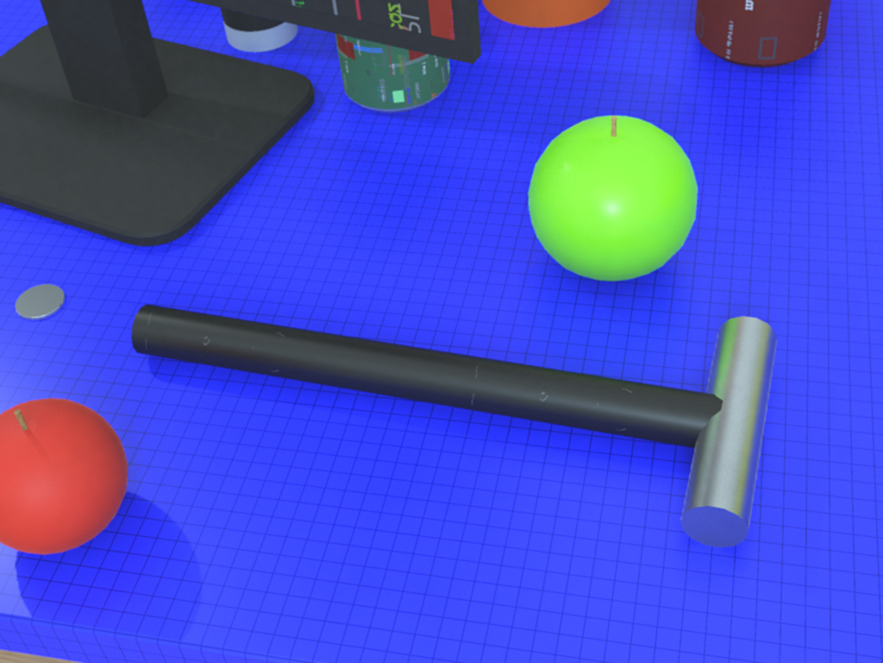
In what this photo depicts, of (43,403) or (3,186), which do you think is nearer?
(43,403)

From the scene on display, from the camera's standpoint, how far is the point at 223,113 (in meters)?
0.742

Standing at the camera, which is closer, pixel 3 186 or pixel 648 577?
pixel 648 577

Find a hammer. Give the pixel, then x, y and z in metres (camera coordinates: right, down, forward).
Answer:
[522, 394], at (0.036, 0.028, 0.547)

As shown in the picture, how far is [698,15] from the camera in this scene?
29.84 inches

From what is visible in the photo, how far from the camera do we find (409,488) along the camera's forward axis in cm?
54.2

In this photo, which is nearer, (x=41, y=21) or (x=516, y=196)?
(x=516, y=196)

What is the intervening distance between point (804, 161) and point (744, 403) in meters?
0.211

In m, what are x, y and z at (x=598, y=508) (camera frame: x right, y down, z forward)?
(0.067, 0.075, 0.526)

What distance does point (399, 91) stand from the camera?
73.1 cm

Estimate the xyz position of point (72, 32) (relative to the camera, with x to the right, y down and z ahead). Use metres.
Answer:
(-0.215, -0.174, 0.723)

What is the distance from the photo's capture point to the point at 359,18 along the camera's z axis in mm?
595

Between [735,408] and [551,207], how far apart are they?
13.2 cm

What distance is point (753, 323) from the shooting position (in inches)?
22.04

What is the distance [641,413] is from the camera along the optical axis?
533mm

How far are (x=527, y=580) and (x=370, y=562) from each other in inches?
2.59

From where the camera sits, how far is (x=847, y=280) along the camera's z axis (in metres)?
0.613

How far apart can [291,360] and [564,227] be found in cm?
14.2
